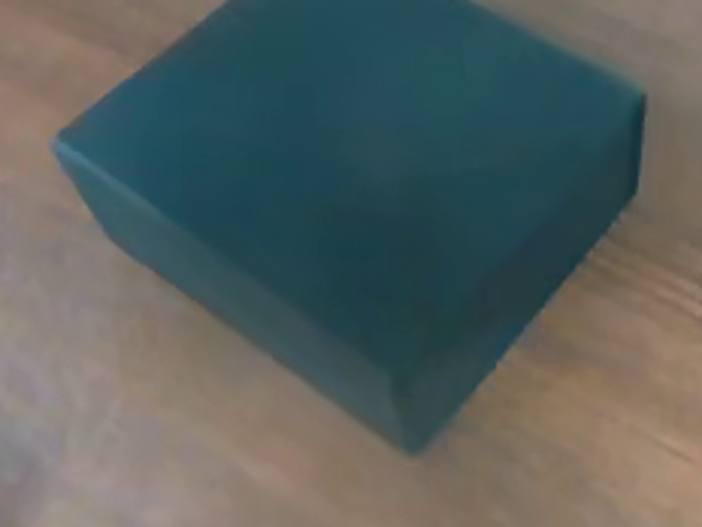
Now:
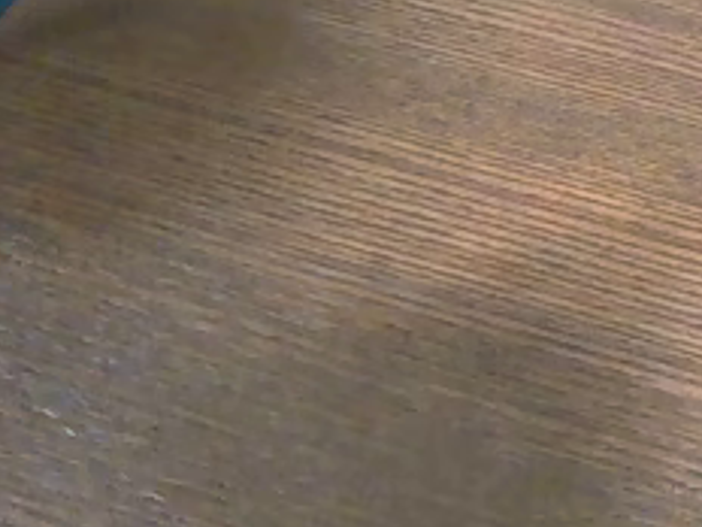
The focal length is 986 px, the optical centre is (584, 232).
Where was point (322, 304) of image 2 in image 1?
[649, 525]
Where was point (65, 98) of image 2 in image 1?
[541, 396]
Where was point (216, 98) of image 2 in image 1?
[609, 409]
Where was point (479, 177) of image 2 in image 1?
out of view
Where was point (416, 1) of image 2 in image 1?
out of view
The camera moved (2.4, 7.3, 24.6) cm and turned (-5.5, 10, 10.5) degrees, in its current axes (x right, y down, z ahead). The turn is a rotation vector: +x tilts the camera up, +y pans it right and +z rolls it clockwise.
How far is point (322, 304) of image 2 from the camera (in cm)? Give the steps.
In image 1: (649, 525)
Lens distortion: small
Without the rotation = (649, 525) rotated by (5.5, -10, -10.5) degrees = (520, 424)
Shift in x = 520 - 322 = 198 px
Pixels from centre = 520 - 584 = -64 px
Depth = (focal length × move right - pixels from centre × move ahead) / shift = (986 × 2.4 - (-64) × 24.6) / 198 = (2366.4 - (-1574.4)) / 198 = 3940.8 / 198 = 19.9 cm
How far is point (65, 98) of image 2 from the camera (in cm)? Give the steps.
In image 1: (541, 396)
Lens distortion: small
Without the rotation = (541, 396) rotated by (5.5, -10, -10.5) degrees = (390, 324)
Shift in x = 390 - 65 = 325 px
Pixels from centre = 390 - 584 = -194 px
Depth = (focal length × move right - pixels from centre × move ahead) / shift = (986 × 2.4 - (-194) × 24.6) / 325 = (2366.4 - (-4772.4)) / 325 = 7138.8 / 325 = 22.0 cm
